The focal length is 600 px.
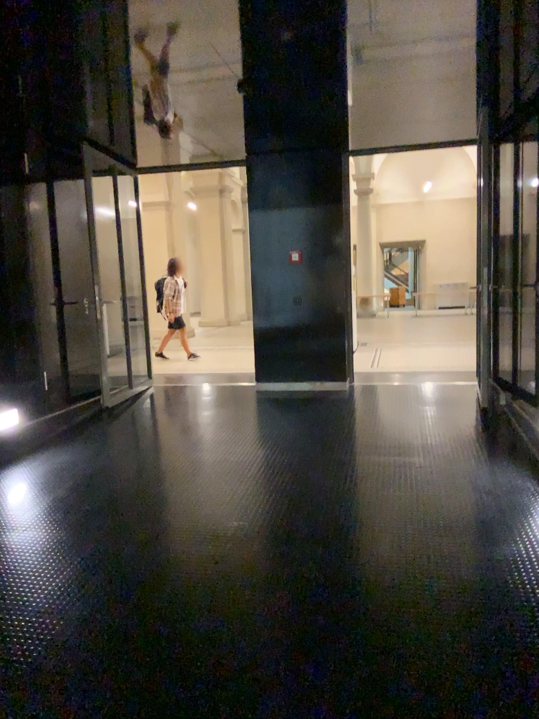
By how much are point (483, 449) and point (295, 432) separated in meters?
1.47

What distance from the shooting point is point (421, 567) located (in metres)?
2.82

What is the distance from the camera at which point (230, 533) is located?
129 inches

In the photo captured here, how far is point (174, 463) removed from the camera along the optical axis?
443 centimetres

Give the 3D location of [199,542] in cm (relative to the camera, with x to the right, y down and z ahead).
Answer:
(-38, 99, 319)

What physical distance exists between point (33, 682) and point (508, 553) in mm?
2163

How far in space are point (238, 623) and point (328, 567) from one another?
1.90 ft

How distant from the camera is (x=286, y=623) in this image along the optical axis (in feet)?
8.09

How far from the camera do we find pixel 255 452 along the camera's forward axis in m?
4.55

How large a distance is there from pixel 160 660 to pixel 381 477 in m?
2.05

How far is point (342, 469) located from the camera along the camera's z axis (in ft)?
13.5

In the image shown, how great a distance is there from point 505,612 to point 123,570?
176 cm

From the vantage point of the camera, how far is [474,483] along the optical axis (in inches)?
147

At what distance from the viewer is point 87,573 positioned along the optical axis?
2932 mm

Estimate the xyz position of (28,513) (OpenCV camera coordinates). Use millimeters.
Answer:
(-1489, 961, 3666)

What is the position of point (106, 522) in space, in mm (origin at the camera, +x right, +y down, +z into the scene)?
(-958, 964, 3490)

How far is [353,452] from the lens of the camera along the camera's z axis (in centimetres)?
443
